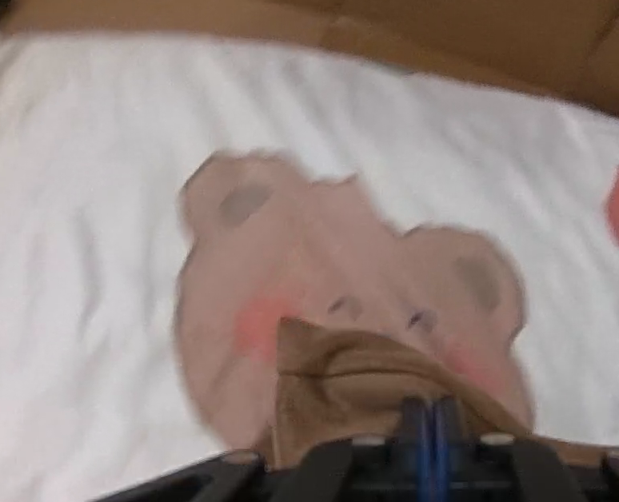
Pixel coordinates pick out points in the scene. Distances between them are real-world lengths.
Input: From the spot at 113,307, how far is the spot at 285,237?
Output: They're about 10.3 centimeters apart.
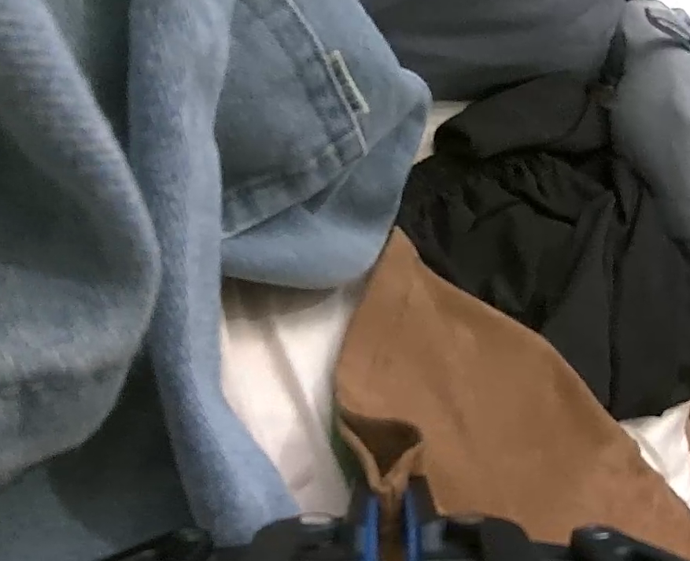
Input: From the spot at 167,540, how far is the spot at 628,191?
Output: They're about 39.7 centimeters apart.
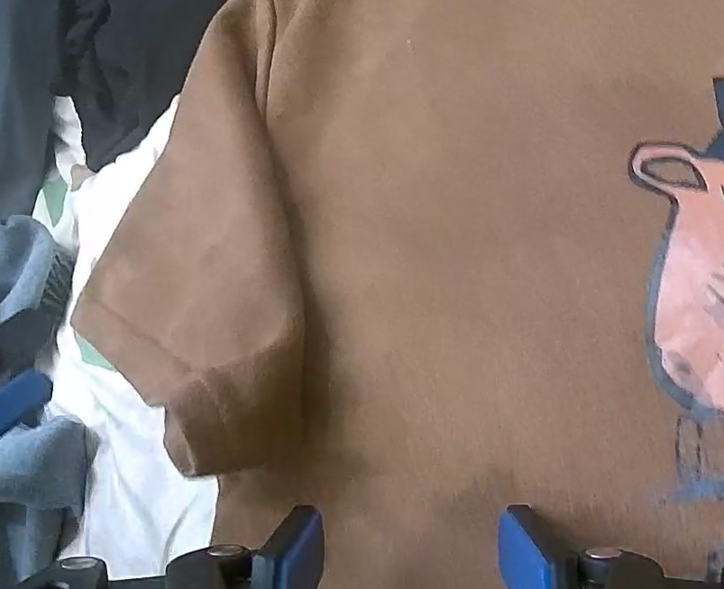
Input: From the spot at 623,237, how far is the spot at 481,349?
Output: They're about 4.9 centimeters apart.
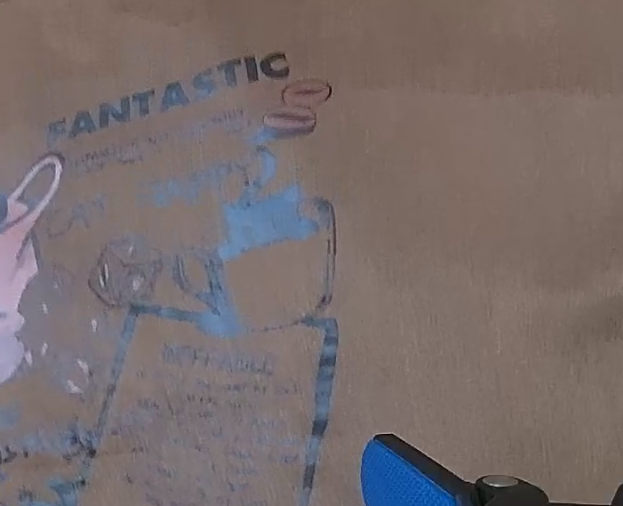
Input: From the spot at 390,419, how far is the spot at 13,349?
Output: They're about 15.8 centimeters apart.
